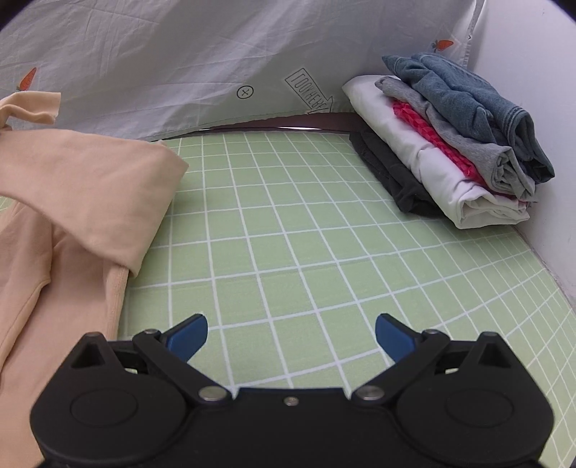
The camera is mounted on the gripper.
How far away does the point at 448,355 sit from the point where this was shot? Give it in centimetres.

Roughly 7.4 centimetres

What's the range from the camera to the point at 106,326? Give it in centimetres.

Roughly 15.6 centimetres

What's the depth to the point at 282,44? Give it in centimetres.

Roughly 33.1 centimetres

